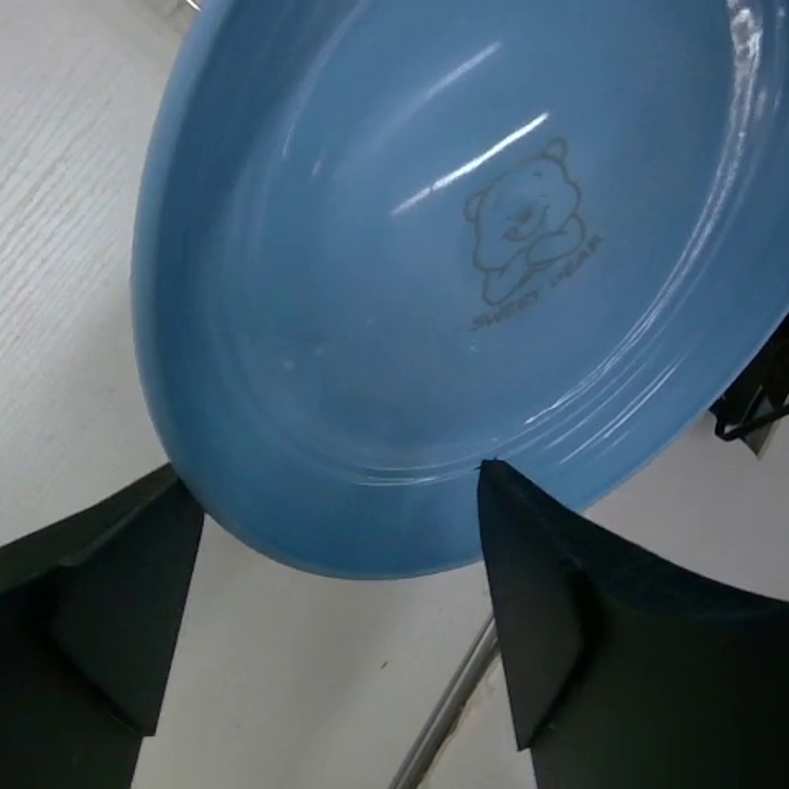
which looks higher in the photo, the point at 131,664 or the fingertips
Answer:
the fingertips
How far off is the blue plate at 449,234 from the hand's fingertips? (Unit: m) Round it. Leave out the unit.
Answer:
0.06
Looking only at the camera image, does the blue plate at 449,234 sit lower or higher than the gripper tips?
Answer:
higher
